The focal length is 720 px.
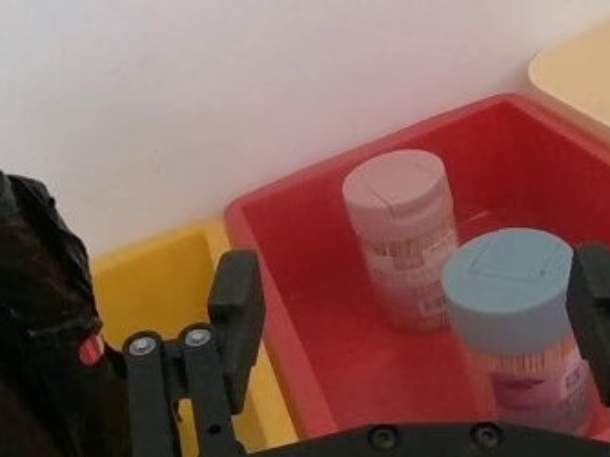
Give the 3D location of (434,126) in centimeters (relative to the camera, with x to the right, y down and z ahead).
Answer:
(7.4, -5.9, 40.5)

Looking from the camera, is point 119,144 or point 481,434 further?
point 119,144

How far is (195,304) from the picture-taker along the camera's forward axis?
0.394 m

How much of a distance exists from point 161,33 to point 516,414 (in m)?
0.243

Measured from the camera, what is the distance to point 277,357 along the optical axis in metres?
0.276

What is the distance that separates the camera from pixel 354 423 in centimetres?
32.9

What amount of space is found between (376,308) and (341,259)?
3.7cm

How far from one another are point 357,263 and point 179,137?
4.68 inches

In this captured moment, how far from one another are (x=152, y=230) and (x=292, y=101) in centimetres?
10.2

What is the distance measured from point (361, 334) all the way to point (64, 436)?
0.193 m

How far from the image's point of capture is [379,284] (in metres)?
0.356

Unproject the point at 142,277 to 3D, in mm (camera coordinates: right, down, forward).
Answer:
(-82, 25, 380)

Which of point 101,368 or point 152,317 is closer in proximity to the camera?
point 101,368

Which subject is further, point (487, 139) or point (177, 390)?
point (487, 139)

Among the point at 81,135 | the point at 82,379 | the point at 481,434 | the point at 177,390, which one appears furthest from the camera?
the point at 81,135

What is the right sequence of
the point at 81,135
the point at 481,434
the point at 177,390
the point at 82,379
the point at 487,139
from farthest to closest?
1. the point at 487,139
2. the point at 81,135
3. the point at 82,379
4. the point at 177,390
5. the point at 481,434

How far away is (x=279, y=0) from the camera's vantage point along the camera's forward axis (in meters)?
0.374

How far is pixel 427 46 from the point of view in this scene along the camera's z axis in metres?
0.413

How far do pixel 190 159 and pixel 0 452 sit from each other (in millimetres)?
224

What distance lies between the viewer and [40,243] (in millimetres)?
256

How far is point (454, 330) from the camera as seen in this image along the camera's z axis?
0.264 meters

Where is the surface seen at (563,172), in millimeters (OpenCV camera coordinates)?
(136, -30, 363)

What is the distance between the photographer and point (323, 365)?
36.3 cm
